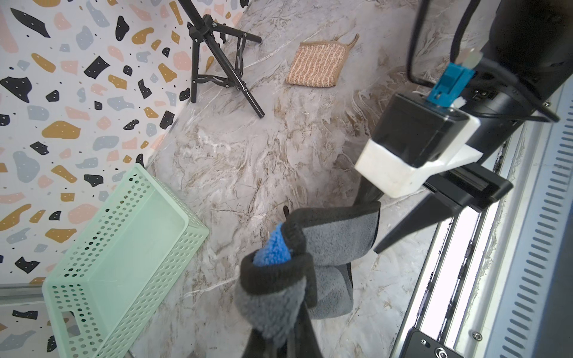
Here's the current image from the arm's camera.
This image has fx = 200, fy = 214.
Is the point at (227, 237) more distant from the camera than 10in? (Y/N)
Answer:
Y
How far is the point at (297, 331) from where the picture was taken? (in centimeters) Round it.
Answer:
around 7cm
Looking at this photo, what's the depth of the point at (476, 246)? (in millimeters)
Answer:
around 291mm
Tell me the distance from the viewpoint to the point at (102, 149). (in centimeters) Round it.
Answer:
around 52cm
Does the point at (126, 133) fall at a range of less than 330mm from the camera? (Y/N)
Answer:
N
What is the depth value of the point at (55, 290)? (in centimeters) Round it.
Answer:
around 45cm
